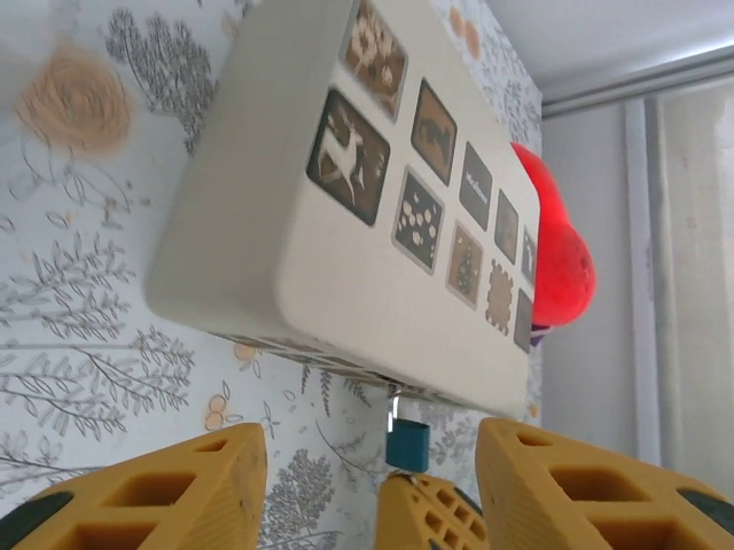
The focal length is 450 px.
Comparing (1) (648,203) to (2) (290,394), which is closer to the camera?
(2) (290,394)

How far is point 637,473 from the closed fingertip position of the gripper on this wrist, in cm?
4.8

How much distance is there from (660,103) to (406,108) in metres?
0.72

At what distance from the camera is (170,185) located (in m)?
0.20

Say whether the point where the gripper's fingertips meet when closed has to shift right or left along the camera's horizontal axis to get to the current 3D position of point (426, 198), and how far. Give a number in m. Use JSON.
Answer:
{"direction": "right", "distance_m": 0.027}

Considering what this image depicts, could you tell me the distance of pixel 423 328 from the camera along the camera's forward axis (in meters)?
0.20

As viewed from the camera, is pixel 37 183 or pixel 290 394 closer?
pixel 37 183

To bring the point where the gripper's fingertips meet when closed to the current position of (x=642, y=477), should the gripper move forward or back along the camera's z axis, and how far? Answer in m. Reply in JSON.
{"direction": "back", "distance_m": 0.027}

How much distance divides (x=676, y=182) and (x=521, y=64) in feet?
1.01

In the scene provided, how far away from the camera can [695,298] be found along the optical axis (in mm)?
653

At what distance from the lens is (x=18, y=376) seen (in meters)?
0.15

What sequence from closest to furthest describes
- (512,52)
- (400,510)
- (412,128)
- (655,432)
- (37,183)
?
(37,183) → (412,128) → (400,510) → (512,52) → (655,432)

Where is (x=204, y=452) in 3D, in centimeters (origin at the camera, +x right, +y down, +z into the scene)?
(-2.7, 3.1, 7.8)

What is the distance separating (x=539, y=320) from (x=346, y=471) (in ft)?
0.92

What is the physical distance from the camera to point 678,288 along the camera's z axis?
667 millimetres

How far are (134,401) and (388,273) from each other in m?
0.12

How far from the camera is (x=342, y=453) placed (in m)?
0.28

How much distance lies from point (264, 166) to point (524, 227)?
0.22 meters

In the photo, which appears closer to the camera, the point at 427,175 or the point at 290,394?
the point at 427,175

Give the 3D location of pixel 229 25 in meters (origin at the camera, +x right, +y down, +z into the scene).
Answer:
(-0.067, -0.127, 0.228)

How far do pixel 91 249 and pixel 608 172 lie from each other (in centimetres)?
78.0

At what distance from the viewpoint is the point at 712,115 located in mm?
671

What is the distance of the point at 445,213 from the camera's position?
8.79 inches

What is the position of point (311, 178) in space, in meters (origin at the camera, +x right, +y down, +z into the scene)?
(-0.017, -0.032, 0.148)

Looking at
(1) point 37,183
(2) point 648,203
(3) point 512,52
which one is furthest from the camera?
(2) point 648,203

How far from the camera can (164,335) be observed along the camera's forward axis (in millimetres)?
194

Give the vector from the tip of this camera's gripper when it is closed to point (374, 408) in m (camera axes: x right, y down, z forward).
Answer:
(0.007, 0.058, 0.220)
